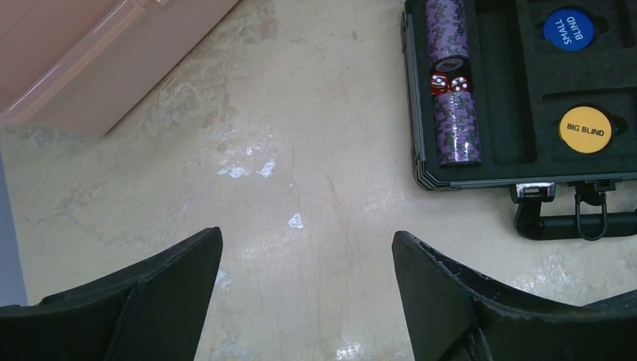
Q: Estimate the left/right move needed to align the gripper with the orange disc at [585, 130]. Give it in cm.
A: right 26.9 cm
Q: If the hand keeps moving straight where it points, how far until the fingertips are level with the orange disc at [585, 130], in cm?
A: 17.1 cm
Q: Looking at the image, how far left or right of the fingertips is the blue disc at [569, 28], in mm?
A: right 265 mm
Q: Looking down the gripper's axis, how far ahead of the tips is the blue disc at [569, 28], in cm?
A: 26.2 cm
